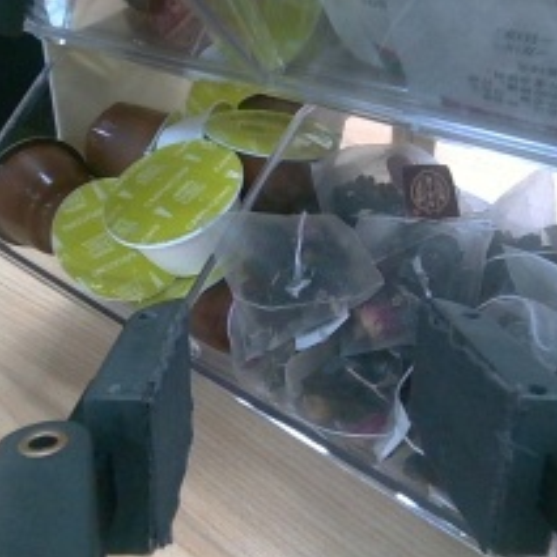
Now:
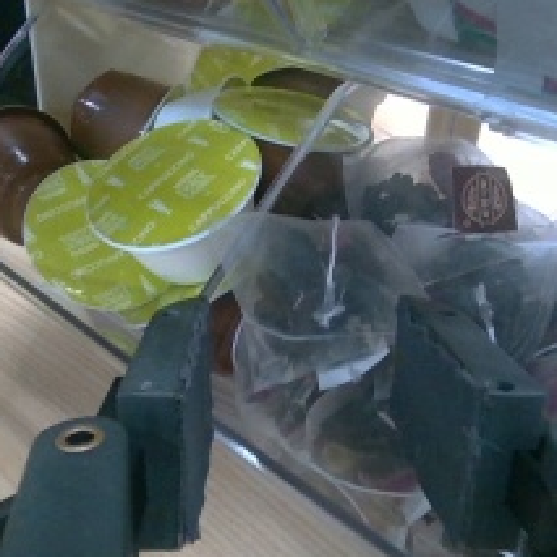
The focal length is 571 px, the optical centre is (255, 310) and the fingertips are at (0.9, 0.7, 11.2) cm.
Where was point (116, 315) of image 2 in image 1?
[129, 305]
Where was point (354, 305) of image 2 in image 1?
[322, 281]
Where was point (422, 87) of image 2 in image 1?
[359, 107]
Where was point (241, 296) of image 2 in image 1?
[232, 280]
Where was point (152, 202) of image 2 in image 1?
[157, 209]
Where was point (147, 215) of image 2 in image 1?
[153, 219]
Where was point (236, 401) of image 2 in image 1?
[233, 369]
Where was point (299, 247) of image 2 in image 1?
[276, 237]
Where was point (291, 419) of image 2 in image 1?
[277, 380]
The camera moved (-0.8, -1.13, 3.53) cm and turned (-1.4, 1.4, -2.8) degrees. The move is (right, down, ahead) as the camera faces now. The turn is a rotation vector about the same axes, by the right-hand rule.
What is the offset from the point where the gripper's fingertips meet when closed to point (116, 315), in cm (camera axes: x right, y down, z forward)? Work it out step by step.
Same point in image 1: (129, 305)
Lens distortion: small
Without the rotation = (129, 305) rotated by (1.4, -1.4, 2.8) degrees = (115, 284)
Disparity in y = 284 - 315 = -31 px
Pixels from centre = 284 - 310 = -26 px
Depth = (focal length × move down - pixels from centre × move ahead) / disparity = (571 × (-1.13) - (-26) × 3.53) / (-31) = (-645.23 - (-91.78)) / (-31) = -553.45 / (-31) = 17.9 cm
Right of the camera = (x - centre x) × depth / focal length = (116 - 255) × 17.9 / 571 = -4.4 cm
Down from the camera = (y - centre y) × depth / focal length = (315 - 310) × 17.9 / 571 = 0.2 cm
From the fingertips = (right, down, depth) - fingertips = (-4.4, 0.2, 17.9) - (0.9, 0.7, 11.2) = (-5.3, -0.5, 6.7) cm
Between the fingers? no
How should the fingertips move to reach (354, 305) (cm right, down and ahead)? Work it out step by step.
Same point in image 1: (322, 281)
Lens distortion: small
Without the rotation = (322, 281) rotated by (1.4, -1.4, 2.8) degrees = (310, 270)
Disparity in x = 310 - 354 = -44 px
Pixels from centre = 310 - 255 = 55 px
Depth = (focal length × move right - pixels from centre × move ahead) / disparity = (571 × (-0.8) - 55 × 3.53) / (-44) = (-456.8 - 194.15) / (-44) = -650.95 / (-44) = 14.8 cm
Right of the camera = (x - centre x) × depth / focal length = (354 - 255) × 14.8 / 571 = 2.6 cm
Down from the camera = (y - centre y) × depth / focal length = (305 - 310) × 14.8 / 571 = -0.1 cm
From the fingertips = (right, down, depth) - fingertips = (2.6, -0.1, 14.8) - (0.9, 0.7, 11.2) = (1.7, -0.8, 3.6) cm
Between the fingers? no
